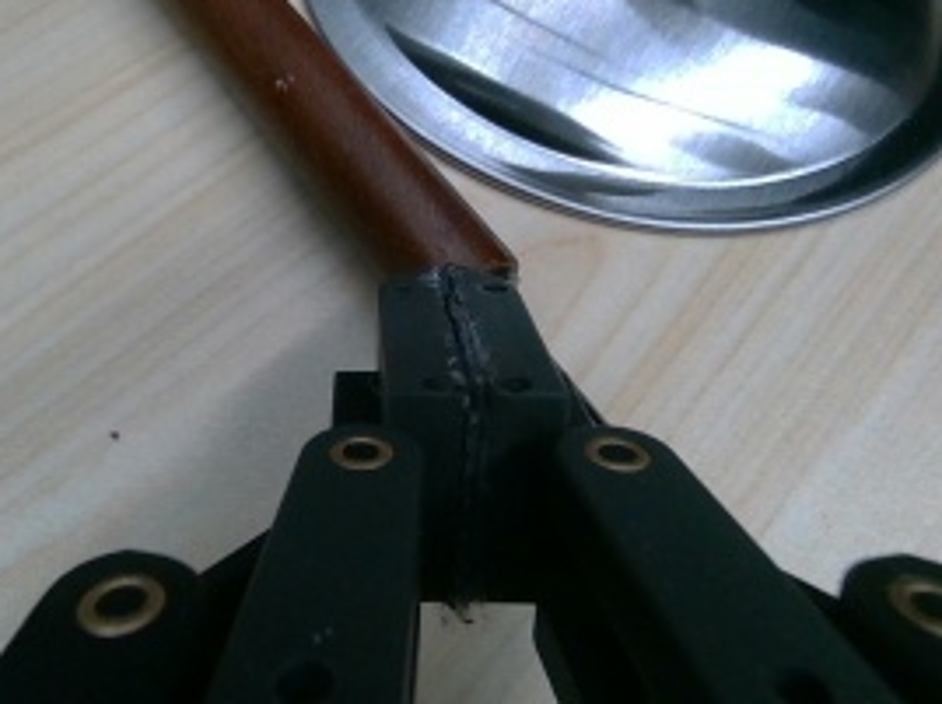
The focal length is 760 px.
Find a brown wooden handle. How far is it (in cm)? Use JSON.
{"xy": [288, 57], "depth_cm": 11.4}
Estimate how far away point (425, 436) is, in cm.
7.7
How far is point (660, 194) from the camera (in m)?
0.135
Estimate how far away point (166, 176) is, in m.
0.136
